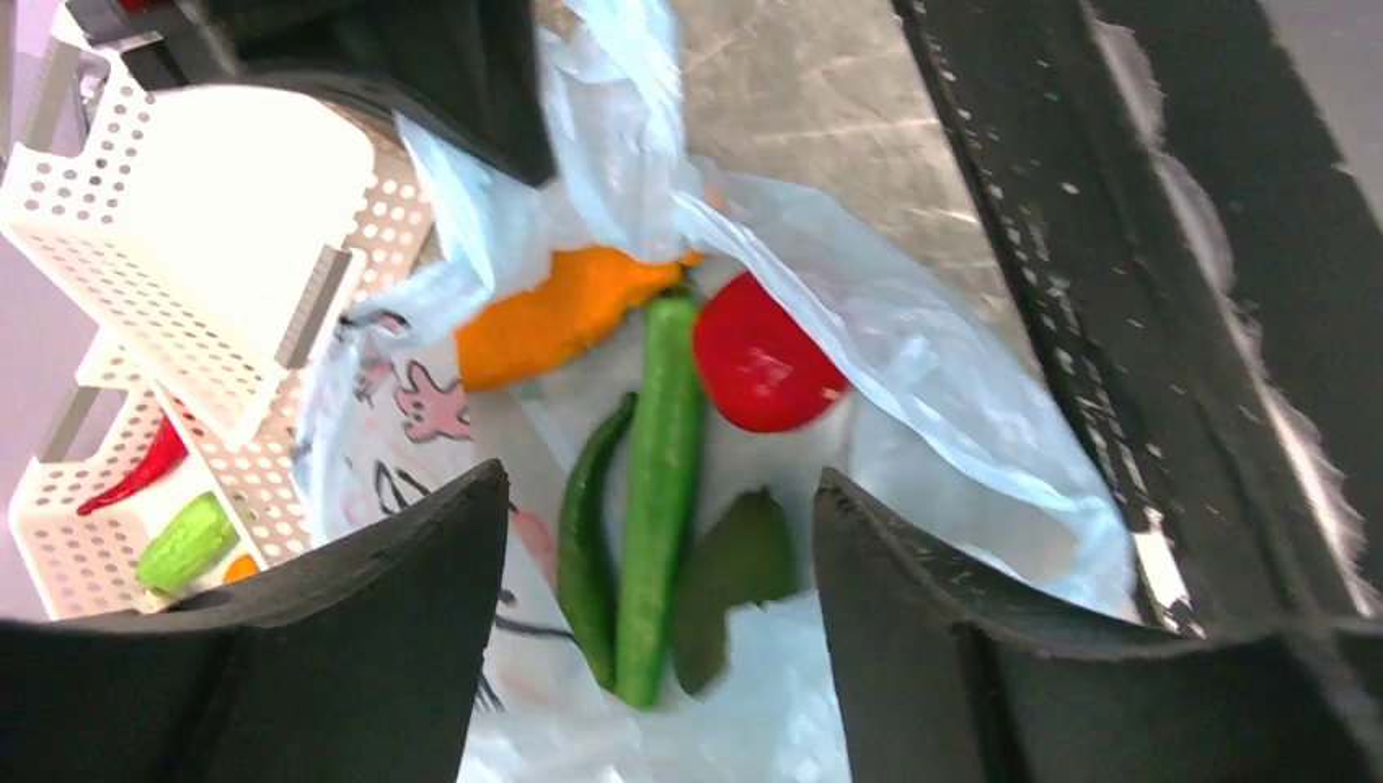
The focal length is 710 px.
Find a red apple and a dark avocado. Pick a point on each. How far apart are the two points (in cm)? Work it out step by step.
Red apple: pixel (764, 361), depth: about 29.3 cm
Dark avocado: pixel (741, 563), depth: about 33.1 cm
Difference in the image plane: about 9.3 cm
Depth difference = 33.1 - 29.3 = 3.8 cm
Straight-line distance = sqrt(difference in the image plane^2 + depth difference^2) = sqrt(9.3^2 + 3.8^2) = 10.0 cm
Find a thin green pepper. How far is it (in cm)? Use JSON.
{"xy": [584, 522], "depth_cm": 39.4}
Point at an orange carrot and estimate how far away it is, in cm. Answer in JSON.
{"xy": [556, 318], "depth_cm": 38.0}
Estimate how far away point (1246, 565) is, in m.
0.276
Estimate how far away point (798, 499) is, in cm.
35.5
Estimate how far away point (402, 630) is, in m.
0.092
